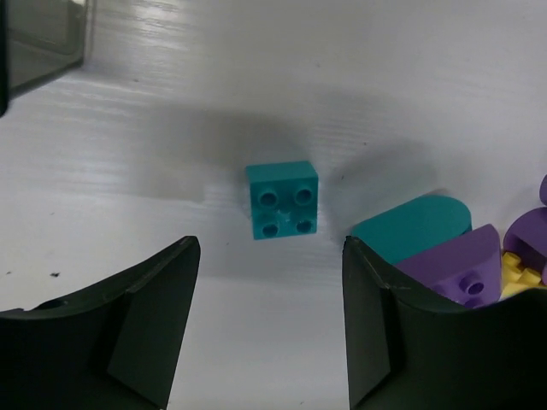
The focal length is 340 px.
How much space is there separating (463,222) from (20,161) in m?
0.20

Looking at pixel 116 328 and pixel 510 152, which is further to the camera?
pixel 510 152

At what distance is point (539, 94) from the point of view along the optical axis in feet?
0.54

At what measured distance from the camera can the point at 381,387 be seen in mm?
85

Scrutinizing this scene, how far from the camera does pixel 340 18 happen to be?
136mm

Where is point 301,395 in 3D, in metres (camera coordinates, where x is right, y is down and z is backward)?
(0.022, 0.149, -0.264)

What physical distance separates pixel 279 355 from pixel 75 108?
7.70 inches

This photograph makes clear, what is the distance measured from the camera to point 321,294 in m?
0.21

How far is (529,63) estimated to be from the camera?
0.516ft

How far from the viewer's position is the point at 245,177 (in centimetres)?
16.5

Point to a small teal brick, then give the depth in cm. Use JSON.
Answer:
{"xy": [281, 198], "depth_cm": 15.4}

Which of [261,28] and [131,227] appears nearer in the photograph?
[261,28]

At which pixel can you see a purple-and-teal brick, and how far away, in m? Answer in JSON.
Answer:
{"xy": [444, 243], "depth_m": 0.152}

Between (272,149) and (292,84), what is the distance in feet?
0.10

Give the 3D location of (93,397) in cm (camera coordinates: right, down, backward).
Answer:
(-3.9, 4.1, -7.2)

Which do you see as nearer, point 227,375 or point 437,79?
point 437,79

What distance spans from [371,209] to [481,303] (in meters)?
0.07

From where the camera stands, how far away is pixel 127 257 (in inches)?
6.99

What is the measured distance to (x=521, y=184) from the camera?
192 mm
